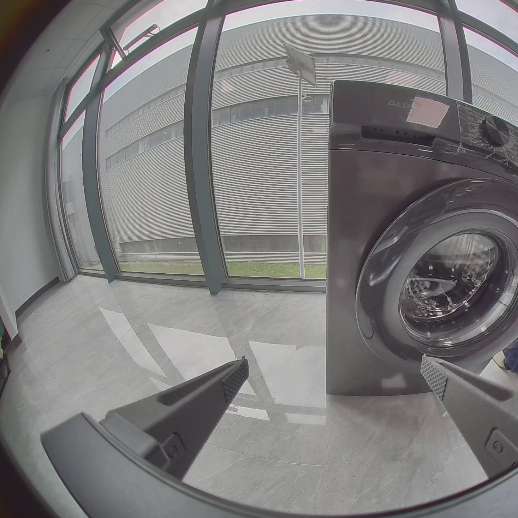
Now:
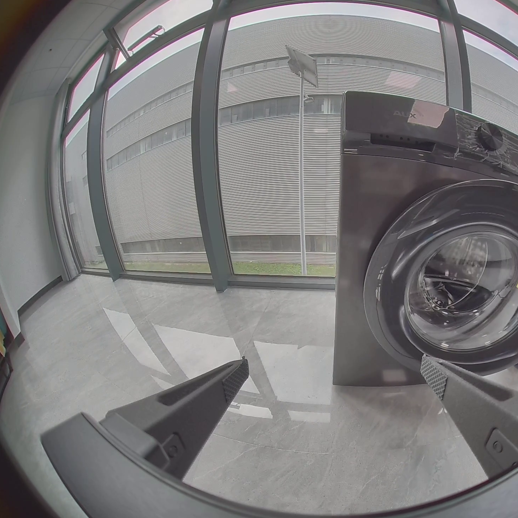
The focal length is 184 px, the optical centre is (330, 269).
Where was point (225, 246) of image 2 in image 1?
[219, 247]
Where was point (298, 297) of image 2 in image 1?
[294, 301]
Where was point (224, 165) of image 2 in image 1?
[221, 165]
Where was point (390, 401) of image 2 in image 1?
[386, 411]
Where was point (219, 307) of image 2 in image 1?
[213, 310]
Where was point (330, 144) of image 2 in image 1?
[327, 143]
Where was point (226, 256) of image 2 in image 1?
[219, 257]
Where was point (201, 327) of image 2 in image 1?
[194, 330]
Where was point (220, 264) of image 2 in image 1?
[214, 266]
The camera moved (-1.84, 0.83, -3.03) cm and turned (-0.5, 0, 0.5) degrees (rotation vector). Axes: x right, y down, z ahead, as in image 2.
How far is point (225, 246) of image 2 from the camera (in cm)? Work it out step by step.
In image 1: (219, 247)
Lens distortion: too large to triangulate
Depth by eye ~ 115.8 cm
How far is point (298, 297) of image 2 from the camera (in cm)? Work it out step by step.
In image 1: (294, 301)
Lens distortion: small
Without the rotation = (294, 301) rotated by (0.5, 0, -0.5) degrees = (294, 300)
Parallax in x = 294 - 298 = -4 px, too small to triangulate
Depth by eye ~ 113.8 cm
